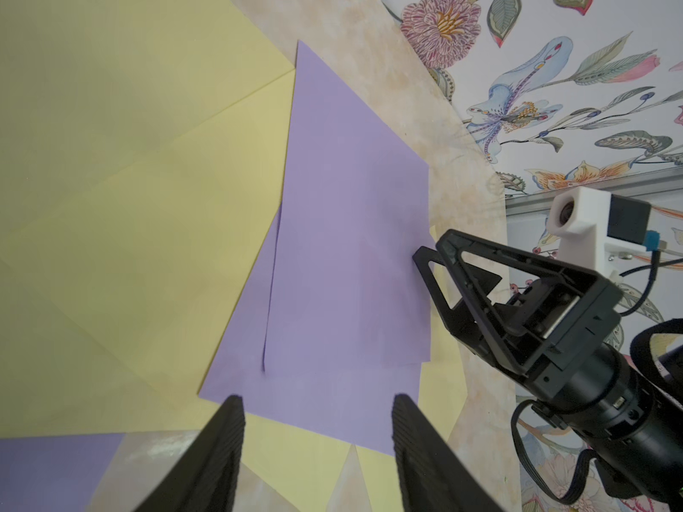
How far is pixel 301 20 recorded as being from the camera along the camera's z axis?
0.624ft

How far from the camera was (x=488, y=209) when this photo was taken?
1.673 ft

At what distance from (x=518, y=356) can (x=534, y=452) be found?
576mm

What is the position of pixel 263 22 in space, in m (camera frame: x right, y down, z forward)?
(-0.047, -0.130, 0.165)

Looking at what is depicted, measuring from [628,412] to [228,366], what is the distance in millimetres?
233

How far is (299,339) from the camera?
169 millimetres

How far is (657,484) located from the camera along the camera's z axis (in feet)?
0.604

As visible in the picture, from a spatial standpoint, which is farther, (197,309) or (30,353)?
(197,309)

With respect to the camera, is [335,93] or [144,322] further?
[335,93]

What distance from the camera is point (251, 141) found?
15.2 cm

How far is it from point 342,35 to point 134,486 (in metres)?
0.284

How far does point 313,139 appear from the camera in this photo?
0.190m

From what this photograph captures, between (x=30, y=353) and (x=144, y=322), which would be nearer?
(x=30, y=353)

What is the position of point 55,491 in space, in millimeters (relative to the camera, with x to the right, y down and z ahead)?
(-92, 71, 86)

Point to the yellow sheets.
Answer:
(114, 199)

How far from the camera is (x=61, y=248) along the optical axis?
0.090 m

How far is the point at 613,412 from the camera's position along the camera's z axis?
18.5 cm

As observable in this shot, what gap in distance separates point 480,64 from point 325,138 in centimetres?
26.5

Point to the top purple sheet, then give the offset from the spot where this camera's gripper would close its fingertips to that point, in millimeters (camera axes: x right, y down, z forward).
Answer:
(348,266), offset (12, -42, 112)
